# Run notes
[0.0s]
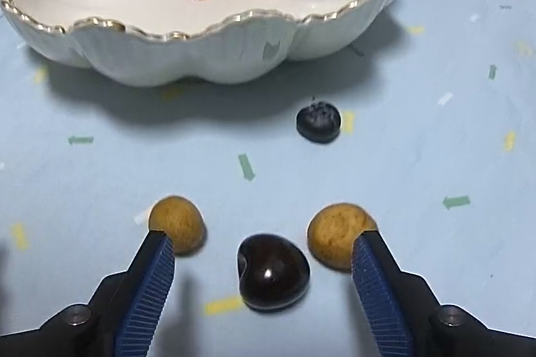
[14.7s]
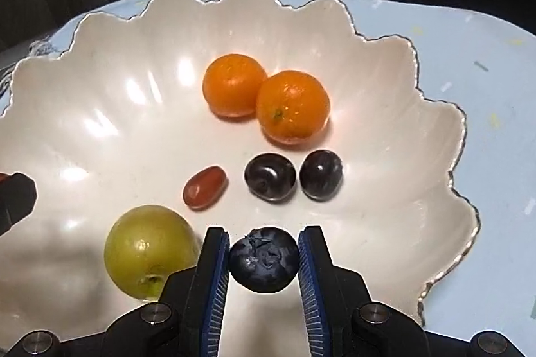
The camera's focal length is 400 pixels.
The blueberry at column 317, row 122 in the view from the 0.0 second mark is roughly 23 mm across.
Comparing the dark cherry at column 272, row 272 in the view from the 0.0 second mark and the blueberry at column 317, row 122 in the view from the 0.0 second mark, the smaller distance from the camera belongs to the dark cherry.
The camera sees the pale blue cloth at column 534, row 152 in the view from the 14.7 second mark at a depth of 243 mm.
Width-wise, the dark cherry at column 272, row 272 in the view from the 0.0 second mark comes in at 26 mm.
